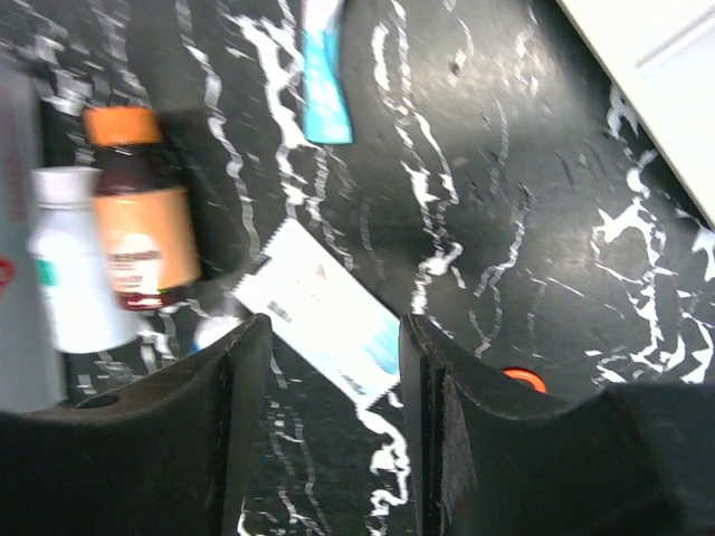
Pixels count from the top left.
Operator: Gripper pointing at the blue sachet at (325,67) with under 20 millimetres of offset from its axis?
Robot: no
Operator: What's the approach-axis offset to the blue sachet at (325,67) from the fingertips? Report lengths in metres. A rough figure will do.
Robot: 0.12
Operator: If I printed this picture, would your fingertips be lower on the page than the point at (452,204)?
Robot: yes
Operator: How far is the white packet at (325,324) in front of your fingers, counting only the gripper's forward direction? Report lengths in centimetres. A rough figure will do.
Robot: 5
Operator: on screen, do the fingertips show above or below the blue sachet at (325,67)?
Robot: below
